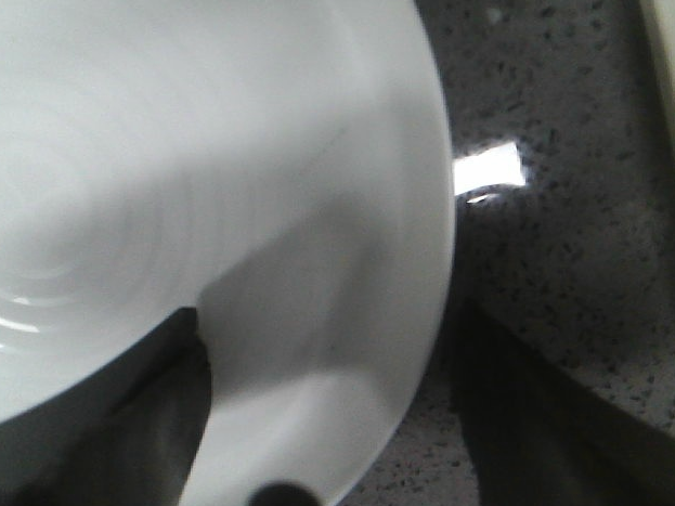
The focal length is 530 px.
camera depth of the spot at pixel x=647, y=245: 11.5 cm.
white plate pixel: x=205, y=155
